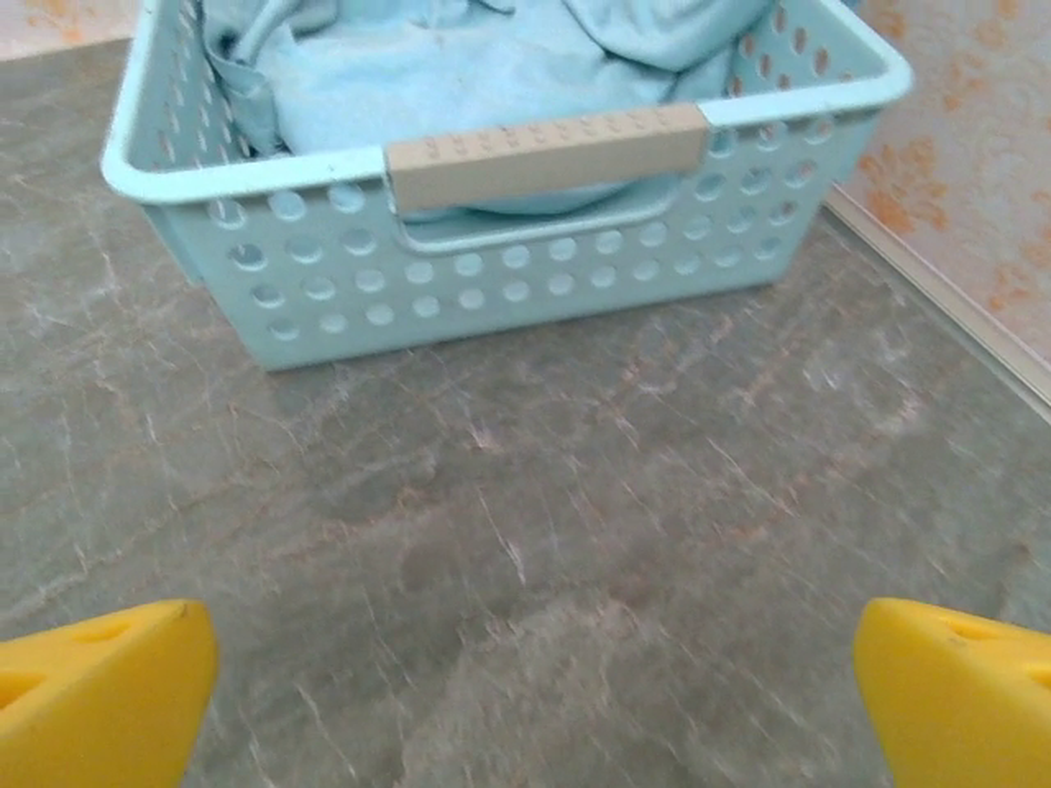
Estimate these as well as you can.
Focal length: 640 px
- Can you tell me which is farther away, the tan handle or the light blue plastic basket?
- the light blue plastic basket
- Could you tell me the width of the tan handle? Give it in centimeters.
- 1.7cm
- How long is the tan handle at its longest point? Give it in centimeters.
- 7.9cm
